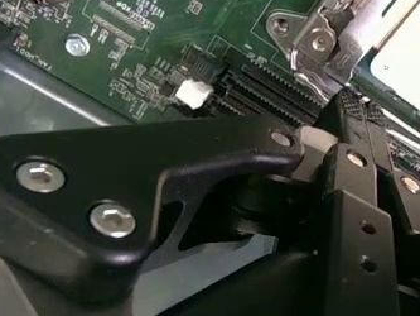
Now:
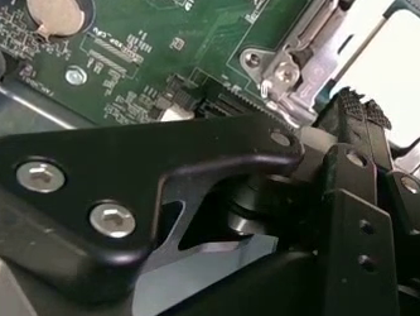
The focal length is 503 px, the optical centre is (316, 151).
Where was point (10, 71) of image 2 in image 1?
[2, 39]
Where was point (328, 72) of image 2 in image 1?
[370, 39]
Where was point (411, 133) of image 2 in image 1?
out of view
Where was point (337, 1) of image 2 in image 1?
out of view
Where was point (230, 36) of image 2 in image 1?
out of view
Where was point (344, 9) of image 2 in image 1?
out of view
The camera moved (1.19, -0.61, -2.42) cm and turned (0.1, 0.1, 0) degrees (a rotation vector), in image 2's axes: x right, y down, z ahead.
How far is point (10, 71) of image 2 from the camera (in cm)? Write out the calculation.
Same point in image 1: (2, 39)
Lens distortion: too large to triangulate
Estimated depth ~ 19.3 cm
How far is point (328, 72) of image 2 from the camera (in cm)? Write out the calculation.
Same point in image 1: (370, 39)
Lens distortion: small
With the camera's turn undone = (370, 39) rotated by (-0.1, -0.1, 0) degrees = (369, 40)
Disparity in x = 369 - 328 = 41 px
Pixels from centre = 369 - 316 = 53 px
Depth = (focal length * move right - pixels from centre * move ahead) / disparity = (503 * 1.19 - 53 * (-2.42)) / 41 = (598.57 - (-128.26)) / 41 = 726.83 / 41 = 17.7 cm
